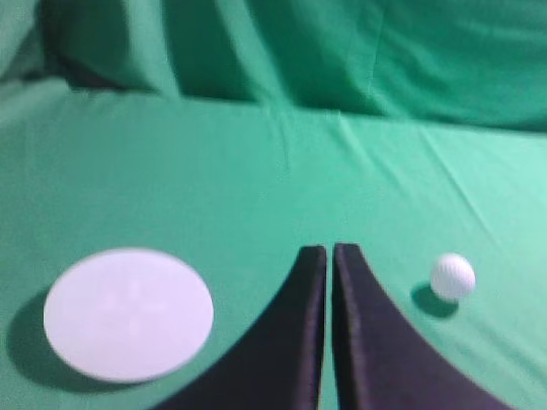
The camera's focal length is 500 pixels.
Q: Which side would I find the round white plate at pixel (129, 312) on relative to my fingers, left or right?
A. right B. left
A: B.
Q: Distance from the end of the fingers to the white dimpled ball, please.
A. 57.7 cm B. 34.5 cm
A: B.
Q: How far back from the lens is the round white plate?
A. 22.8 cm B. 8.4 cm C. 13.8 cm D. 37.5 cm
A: D.
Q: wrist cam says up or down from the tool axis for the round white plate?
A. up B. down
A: B.
